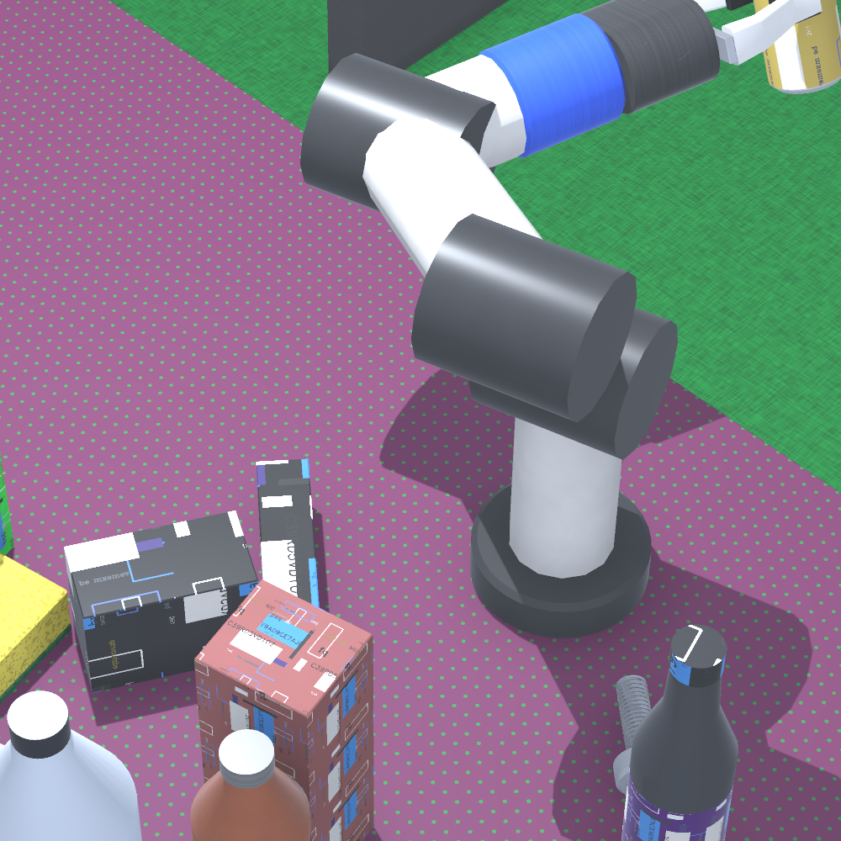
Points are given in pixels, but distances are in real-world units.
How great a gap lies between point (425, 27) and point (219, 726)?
6.744 ft

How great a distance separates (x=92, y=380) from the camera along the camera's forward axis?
6.465 ft

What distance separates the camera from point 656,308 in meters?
3.284

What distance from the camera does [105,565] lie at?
175.9cm

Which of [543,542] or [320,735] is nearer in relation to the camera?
[320,735]

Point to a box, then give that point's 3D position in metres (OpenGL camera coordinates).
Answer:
(156, 596), at (-0.163, -0.109, -1.743)

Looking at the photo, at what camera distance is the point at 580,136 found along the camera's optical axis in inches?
137.11

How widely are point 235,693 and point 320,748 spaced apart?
0.189 ft

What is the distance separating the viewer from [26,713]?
1394 millimetres

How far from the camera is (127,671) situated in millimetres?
1782

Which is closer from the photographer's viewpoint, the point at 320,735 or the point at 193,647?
the point at 320,735

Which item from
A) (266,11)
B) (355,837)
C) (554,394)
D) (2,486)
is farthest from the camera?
(266,11)

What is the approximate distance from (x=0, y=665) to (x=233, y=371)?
1.039 feet

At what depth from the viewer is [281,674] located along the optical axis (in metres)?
1.561

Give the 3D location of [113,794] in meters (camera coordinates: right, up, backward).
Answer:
(-0.156, -0.190, -1.434)

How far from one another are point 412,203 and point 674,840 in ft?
1.318

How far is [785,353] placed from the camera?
10.619 ft

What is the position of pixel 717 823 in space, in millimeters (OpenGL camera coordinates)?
(170, -231, -1614)
